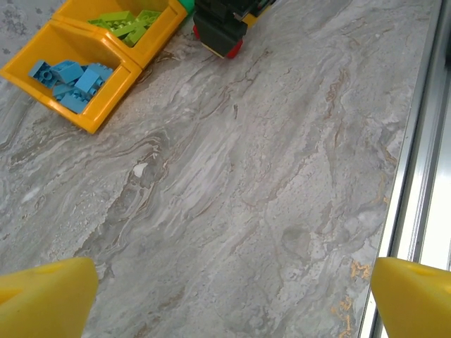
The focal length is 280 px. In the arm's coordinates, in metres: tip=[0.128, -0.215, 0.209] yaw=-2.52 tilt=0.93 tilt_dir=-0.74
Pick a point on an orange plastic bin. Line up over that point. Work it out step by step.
Orange plastic bin: pixel (113, 98)
Spot straight below the gripper: (289, 292)
Offset right in the picture ≈ -0.217 m
Offset up in the picture ≈ 0.252 m
Picture right, in the arm's axes = (cos(yaw), sin(yaw)) = (cos(-2.52), sin(-2.52)) = (-0.813, -0.582)
Picture up, in the arm's axes = (-sin(yaw), cos(yaw)) = (0.582, -0.813)
Move = offset right * picture right + offset up * picture up = -0.217 * (-0.813, -0.582) + 0.252 * (0.582, -0.813) = (0.323, -0.079) m
Goal = tip + move = (0.128, -0.215) + (0.323, -0.079) = (0.451, -0.294) m
Distance to move = sqrt(0.323^2 + (-0.079)^2) = 0.333 m
Lined up before moving (within 0.02 m)? 0.333 >= 0.02, so no
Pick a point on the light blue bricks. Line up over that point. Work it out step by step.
Light blue bricks: pixel (70, 77)
Spot straight below the gripper: (289, 292)
Offset right in the picture ≈ -0.283 m
Offset up in the picture ≈ 0.290 m
Picture right, in the arm's axes = (cos(yaw), sin(yaw)) = (cos(-2.52), sin(-2.52)) = (-0.813, -0.582)
Picture up, in the arm's axes = (-sin(yaw), cos(yaw)) = (0.582, -0.813)
Move = offset right * picture right + offset up * picture up = -0.283 * (-0.813, -0.582) + 0.290 * (0.582, -0.813) = (0.399, -0.071) m
Goal = tip + move = (0.128, -0.215) + (0.399, -0.071) = (0.527, -0.286) m
Distance to move = sqrt(0.399^2 + (-0.071)^2) = 0.405 m
Lined up before moving (within 0.02 m)? 0.405 >= 0.02, so no
